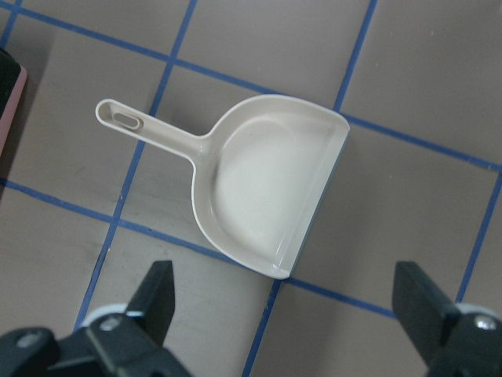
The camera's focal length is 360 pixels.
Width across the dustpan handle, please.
approx. 3.3 centimeters
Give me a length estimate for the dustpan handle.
approx. 15.6 centimeters
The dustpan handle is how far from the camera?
approx. 50.2 centimeters
